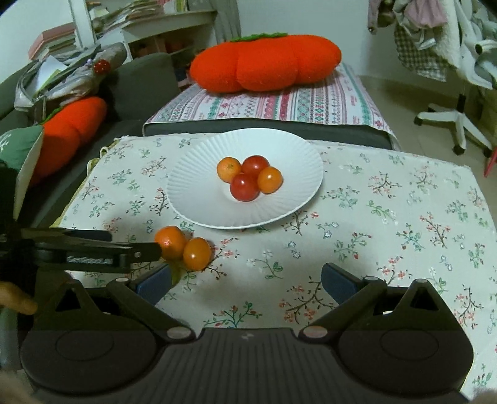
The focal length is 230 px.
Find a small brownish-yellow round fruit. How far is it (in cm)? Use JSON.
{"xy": [228, 167], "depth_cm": 32.2}
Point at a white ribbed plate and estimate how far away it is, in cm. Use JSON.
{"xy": [195, 192], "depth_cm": 31.2}
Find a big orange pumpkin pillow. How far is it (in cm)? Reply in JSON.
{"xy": [254, 63], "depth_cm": 37.4}
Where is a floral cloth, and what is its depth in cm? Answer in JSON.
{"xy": [399, 218], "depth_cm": 26.0}
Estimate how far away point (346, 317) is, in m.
0.062
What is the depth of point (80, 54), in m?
0.535
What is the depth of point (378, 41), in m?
1.151
